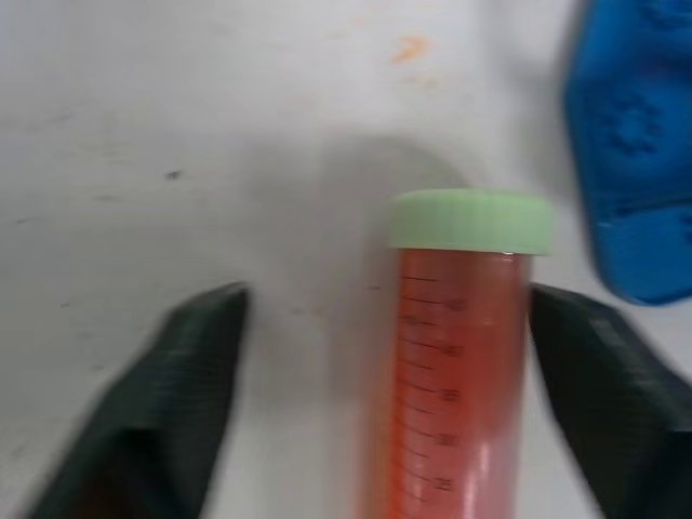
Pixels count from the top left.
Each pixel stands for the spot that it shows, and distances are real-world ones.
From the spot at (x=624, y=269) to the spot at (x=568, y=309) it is 5.2 centimeters.
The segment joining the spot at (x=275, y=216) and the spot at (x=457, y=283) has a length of 4.6 centimeters.
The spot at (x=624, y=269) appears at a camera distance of 11.9 centimeters.
